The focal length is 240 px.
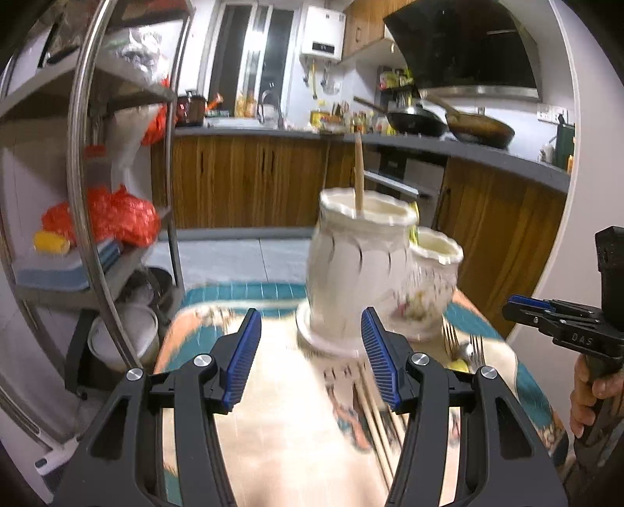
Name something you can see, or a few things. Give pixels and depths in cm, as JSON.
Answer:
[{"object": "patterned cloth", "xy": [273, 410], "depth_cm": 17.0}, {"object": "shorter jar", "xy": [433, 289], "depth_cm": 21.2}, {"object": "tall jar", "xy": [357, 269], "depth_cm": 17.9}]

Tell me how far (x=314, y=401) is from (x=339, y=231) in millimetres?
147

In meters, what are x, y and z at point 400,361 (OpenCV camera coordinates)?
(0.033, 0.038, 0.076)

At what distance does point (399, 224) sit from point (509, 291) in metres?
0.496

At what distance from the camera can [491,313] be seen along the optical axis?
18.57 inches

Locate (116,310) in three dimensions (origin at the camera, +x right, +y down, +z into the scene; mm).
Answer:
(-375, 105, 347)

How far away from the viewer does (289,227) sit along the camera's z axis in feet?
5.677

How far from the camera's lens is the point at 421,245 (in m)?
0.265

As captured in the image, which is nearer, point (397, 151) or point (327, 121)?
point (397, 151)

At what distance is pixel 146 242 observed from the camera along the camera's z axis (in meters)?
0.498

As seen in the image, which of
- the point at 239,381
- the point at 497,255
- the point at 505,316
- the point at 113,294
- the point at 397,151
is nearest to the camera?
the point at 239,381

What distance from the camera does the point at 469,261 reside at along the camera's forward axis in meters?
0.553

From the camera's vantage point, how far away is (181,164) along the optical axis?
131.9 centimetres

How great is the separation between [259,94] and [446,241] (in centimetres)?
219.0

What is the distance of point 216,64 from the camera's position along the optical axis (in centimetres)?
153.7

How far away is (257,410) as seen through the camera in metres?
0.167

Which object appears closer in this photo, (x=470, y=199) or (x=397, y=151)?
(x=470, y=199)

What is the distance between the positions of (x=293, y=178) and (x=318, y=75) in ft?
3.581
